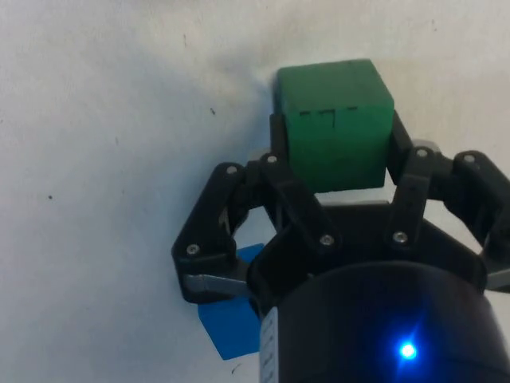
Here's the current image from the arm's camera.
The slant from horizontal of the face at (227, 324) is 3 deg.
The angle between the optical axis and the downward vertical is 37 deg.
